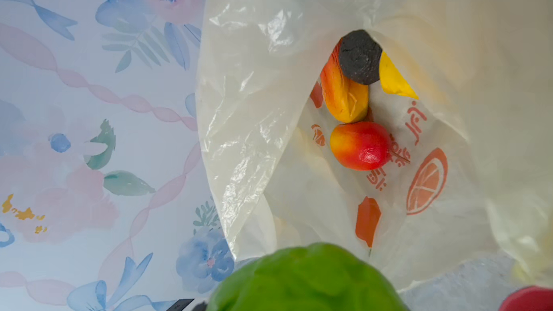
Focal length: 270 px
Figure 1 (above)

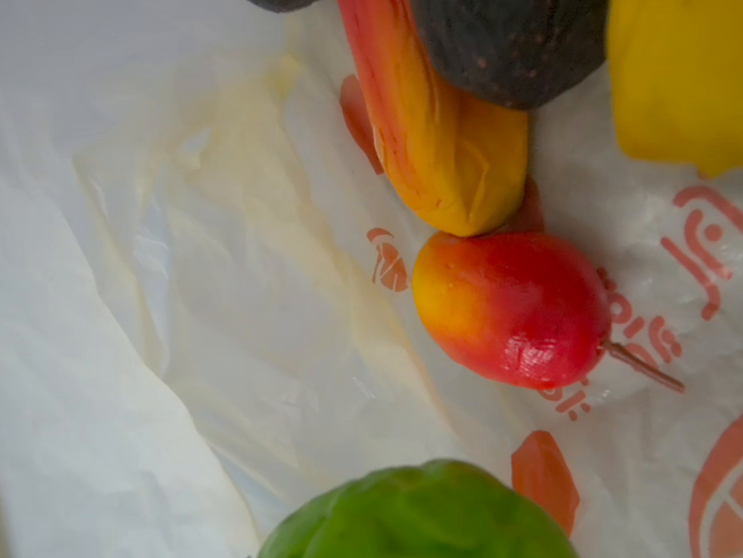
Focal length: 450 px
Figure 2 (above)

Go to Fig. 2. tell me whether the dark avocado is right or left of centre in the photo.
right
